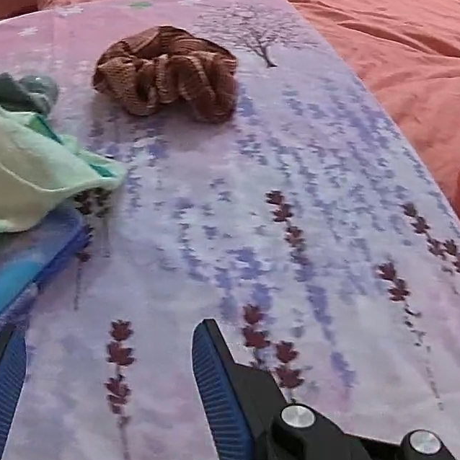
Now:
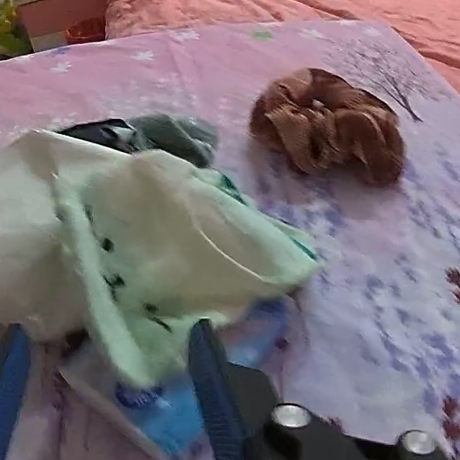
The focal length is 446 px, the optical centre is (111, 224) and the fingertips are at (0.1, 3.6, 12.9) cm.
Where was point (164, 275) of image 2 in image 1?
out of view
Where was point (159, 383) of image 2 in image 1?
out of view
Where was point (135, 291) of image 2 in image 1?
out of view
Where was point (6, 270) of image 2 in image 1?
out of view
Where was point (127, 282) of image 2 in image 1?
out of view
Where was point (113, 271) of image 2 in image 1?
out of view
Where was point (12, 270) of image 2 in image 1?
out of view
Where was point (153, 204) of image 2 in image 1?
out of view
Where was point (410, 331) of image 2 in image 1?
[216, 245]
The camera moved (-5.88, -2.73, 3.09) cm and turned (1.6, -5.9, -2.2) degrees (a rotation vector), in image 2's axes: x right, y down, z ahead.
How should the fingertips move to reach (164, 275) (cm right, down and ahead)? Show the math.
Match in image 1: out of view, so can't triangulate
Estimated depth ≈ 14.9 cm
Right of the camera = (x - centre x) * depth / focal length = (164 - 111) * 14.9 / 446 = 1.8 cm
Down from the camera = (y - centre y) * depth / focal length = (275 - 224) * 14.9 / 446 = 1.7 cm
Offset = (right, down, depth) - fingertips = (1.8, 1.7, 14.9) - (0.1, 3.6, 12.9) = (1.7, -1.9, 2.0) cm
Would closing now pinch that exact spot? no
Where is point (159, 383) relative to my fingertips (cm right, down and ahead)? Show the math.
Match in image 1: out of view, so can't triangulate
Estimated depth ≈ 13.7 cm
Right of the camera ≈ 1.5 cm
Down from the camera ≈ 5.1 cm
Offset = (right, down, depth) - fingertips = (1.5, 5.1, 13.7) - (0.1, 3.6, 12.9) = (1.4, 1.5, 0.8) cm
Would closing now pinch that exact spot? maybe
